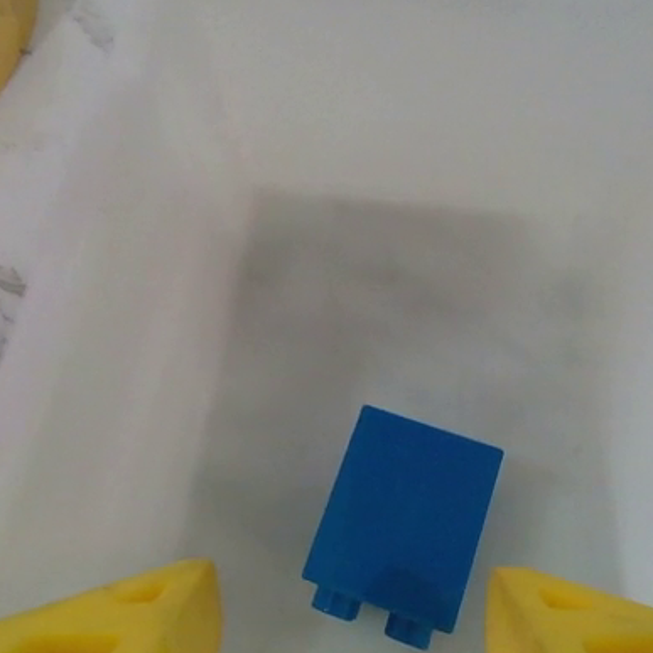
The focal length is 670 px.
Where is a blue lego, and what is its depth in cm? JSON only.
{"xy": [407, 507], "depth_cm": 13.5}
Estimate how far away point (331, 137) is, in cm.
17.3
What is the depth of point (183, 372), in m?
0.186
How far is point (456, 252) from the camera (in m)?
0.192
